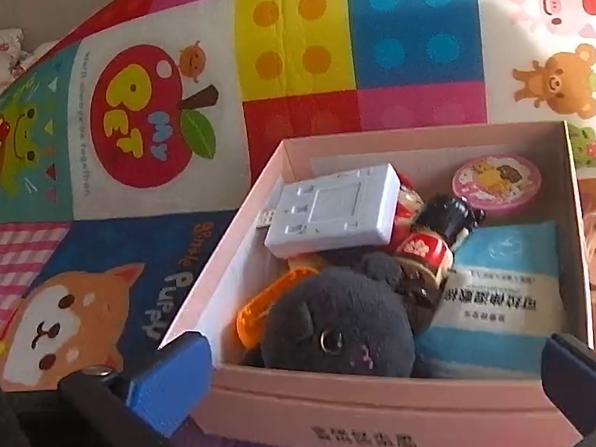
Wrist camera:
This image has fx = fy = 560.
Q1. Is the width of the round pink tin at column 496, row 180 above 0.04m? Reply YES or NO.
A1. YES

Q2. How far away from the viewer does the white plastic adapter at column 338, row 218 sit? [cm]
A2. approx. 31.7cm

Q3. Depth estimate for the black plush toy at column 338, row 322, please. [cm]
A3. approx. 23.3cm

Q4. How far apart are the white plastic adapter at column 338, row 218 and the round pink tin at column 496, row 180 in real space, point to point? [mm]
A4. approx. 102mm

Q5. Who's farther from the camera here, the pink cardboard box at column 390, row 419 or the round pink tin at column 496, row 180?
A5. the round pink tin

